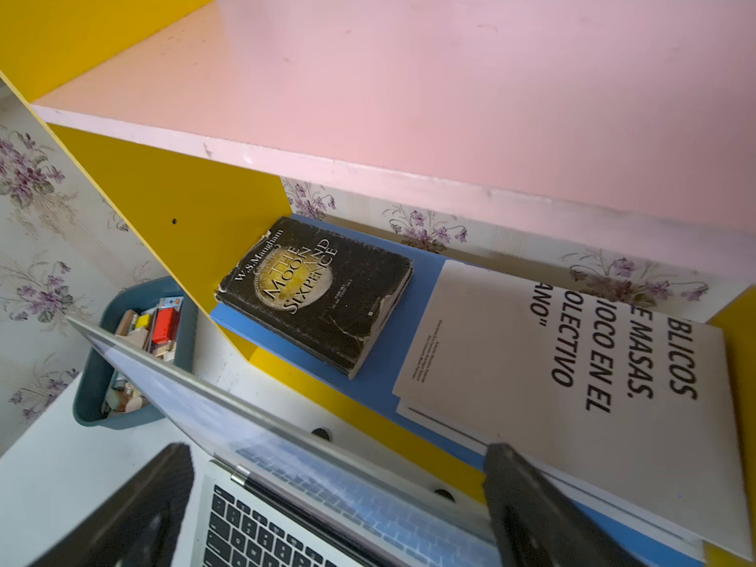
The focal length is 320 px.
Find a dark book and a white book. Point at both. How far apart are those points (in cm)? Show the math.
Dark book: pixel (313, 283), depth ~ 40.4 cm
White book: pixel (570, 375), depth ~ 26.0 cm
Offset in the image plane ~ 22.3 cm
Depth offset = 40.4 - 26.0 = 14.4 cm
Straight-line distance = sqrt(offset in the image plane**2 + depth offset**2) = sqrt(22.3**2 + 14.4**2) = 26.5 cm
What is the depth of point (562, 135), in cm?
9.9
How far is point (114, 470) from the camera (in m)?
0.48
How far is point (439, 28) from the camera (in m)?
0.17
